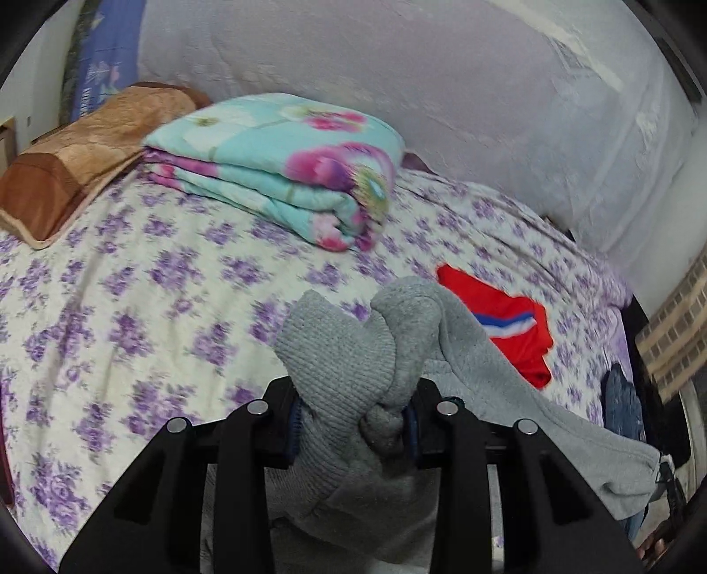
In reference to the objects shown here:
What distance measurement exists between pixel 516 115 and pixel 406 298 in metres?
0.694

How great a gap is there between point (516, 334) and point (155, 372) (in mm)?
454

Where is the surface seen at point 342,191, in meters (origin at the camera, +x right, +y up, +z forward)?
(-0.012, 0.132, 0.340)

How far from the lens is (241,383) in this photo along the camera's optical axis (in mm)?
215

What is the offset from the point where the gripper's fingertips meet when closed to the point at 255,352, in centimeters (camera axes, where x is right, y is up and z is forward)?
(-9.0, -2.1, 10.9)

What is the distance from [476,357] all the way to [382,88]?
666 millimetres

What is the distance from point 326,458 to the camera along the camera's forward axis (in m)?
0.081

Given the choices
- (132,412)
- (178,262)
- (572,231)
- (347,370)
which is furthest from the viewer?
(572,231)

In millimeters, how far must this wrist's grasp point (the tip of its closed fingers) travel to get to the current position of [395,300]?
44

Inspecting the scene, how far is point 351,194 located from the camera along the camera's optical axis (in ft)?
1.112

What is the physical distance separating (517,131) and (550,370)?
0.560 m

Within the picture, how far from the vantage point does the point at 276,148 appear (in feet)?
1.102

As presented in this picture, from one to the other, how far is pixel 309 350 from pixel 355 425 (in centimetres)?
3.0

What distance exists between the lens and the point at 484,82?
1.481 ft

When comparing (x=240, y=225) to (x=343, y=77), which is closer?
(x=240, y=225)

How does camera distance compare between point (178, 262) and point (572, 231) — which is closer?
point (178, 262)

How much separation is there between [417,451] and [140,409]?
22.1 cm

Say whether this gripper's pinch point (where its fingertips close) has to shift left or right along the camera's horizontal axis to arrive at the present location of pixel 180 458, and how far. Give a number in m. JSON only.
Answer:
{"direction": "left", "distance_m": 0.045}

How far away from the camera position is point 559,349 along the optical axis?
43.3cm

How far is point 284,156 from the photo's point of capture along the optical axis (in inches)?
12.96

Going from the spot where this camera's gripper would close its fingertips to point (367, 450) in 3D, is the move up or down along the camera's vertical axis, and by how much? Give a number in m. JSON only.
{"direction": "down", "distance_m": 0.023}

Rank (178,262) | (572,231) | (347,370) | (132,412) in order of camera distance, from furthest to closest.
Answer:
1. (572,231)
2. (178,262)
3. (132,412)
4. (347,370)

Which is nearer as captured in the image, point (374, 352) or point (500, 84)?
point (374, 352)

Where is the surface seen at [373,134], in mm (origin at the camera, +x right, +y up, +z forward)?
(43, 315, 477)

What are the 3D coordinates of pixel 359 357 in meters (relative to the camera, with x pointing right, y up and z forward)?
(0.003, -0.022, 0.089)

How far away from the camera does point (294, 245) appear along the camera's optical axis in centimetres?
35.9

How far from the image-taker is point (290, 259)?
335 millimetres
